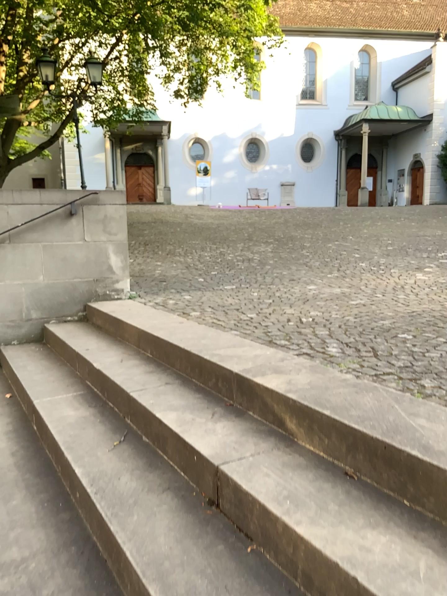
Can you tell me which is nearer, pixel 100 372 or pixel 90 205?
pixel 100 372

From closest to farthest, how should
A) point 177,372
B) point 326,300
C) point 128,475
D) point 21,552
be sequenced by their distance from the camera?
point 21,552, point 128,475, point 177,372, point 326,300

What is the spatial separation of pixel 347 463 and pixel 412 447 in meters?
0.26

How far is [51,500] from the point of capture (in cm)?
195

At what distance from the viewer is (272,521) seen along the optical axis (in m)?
1.37

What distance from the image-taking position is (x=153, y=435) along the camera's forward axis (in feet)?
6.68

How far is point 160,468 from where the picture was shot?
1837 millimetres

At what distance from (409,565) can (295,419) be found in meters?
0.74

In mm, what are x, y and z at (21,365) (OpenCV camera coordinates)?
(-1308, 481, 3238)

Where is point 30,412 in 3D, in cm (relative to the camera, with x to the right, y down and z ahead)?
(-109, 68, 283)

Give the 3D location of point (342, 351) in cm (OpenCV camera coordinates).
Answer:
(57, 29, 239)

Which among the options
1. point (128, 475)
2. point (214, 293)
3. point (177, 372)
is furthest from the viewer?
point (214, 293)

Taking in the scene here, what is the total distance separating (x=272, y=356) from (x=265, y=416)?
33 centimetres

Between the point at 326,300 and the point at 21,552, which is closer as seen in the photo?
the point at 21,552

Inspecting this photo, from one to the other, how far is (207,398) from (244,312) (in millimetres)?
1341

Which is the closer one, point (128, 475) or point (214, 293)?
point (128, 475)

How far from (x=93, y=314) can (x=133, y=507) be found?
2.05 meters

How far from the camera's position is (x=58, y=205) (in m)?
4.02

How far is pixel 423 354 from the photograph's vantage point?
2.30 m

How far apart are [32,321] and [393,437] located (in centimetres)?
331

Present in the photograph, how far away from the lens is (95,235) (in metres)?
4.14

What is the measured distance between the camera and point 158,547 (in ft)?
4.58

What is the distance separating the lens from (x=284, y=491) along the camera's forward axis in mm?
1391
